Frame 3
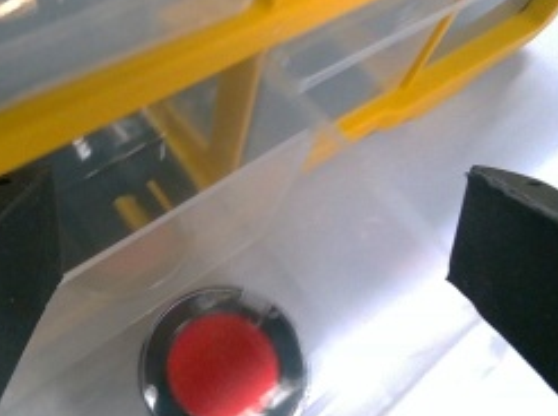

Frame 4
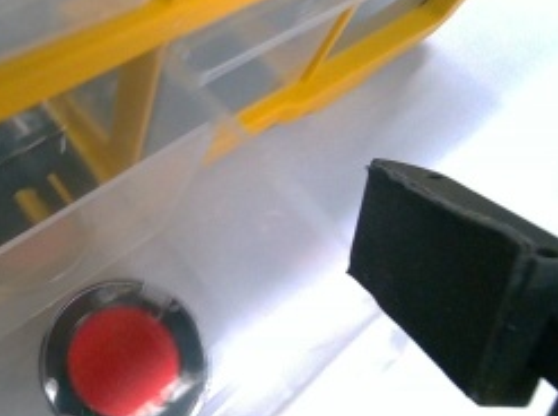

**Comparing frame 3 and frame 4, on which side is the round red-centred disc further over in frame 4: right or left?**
Left

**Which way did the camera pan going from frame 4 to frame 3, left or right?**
Left

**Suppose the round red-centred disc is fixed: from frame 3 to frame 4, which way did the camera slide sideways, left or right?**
Right

